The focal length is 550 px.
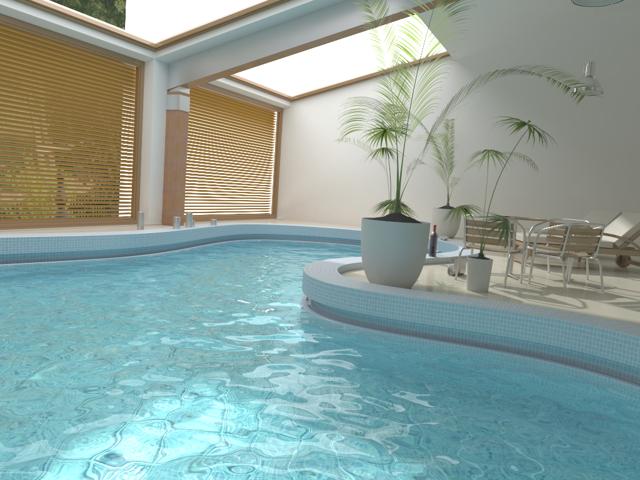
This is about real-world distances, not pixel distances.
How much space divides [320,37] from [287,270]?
4.04 metres

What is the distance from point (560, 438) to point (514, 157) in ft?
35.5

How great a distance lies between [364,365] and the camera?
146 inches

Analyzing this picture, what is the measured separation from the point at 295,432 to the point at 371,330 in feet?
6.87

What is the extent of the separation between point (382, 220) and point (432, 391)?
7.38 feet

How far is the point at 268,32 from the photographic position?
9.54 metres

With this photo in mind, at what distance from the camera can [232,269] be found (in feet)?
24.6

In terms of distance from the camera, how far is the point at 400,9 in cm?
856

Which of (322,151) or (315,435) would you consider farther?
(322,151)

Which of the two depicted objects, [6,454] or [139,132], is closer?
[6,454]

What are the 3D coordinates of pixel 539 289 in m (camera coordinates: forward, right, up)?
(5.83, 2.31, -0.52)

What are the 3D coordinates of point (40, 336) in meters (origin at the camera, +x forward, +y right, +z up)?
(3.87, -1.95, -0.67)

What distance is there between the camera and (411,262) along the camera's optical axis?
16.8 feet

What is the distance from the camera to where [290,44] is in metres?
9.38

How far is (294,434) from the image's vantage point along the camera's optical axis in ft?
8.54

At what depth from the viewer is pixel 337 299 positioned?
483 centimetres

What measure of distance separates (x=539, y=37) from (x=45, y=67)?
10024 mm

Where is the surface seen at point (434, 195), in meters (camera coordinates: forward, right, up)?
(13.49, 2.78, 1.07)

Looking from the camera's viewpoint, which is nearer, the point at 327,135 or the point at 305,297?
the point at 305,297

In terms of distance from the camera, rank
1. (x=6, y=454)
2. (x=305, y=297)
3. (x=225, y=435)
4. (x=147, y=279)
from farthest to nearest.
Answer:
1. (x=147, y=279)
2. (x=305, y=297)
3. (x=225, y=435)
4. (x=6, y=454)

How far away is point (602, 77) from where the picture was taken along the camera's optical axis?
11838mm

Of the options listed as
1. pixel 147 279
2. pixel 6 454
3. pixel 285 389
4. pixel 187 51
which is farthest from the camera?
pixel 187 51

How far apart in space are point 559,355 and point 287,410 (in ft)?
7.57
